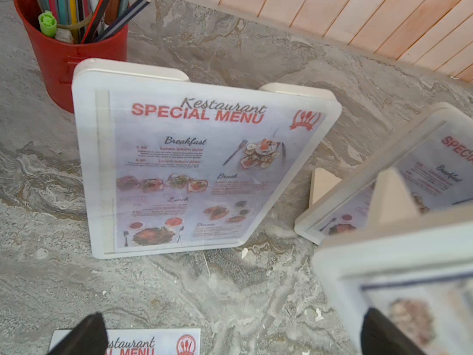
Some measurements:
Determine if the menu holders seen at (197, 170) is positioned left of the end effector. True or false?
True

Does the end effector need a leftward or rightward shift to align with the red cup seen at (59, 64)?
Looks like left.

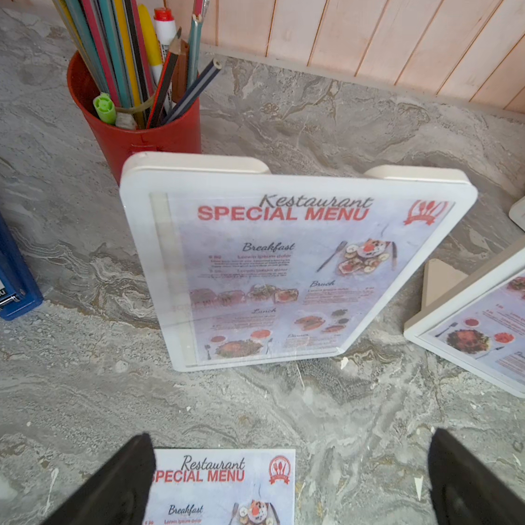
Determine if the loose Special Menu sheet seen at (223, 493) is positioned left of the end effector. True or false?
True

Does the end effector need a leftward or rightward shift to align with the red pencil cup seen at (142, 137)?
Looks like left.

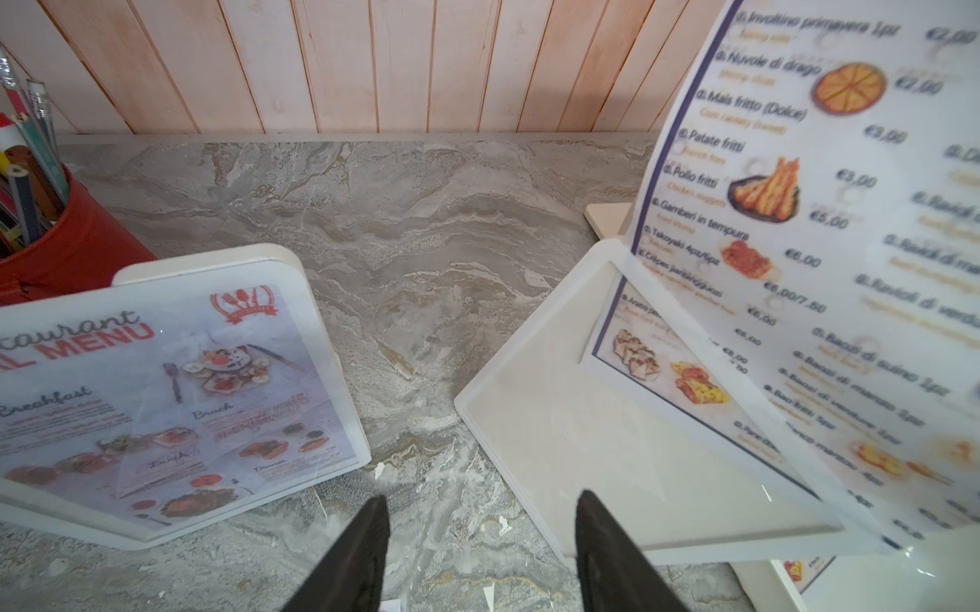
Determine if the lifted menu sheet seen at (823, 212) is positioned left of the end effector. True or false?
False

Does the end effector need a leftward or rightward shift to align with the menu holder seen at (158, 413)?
Looks like left.

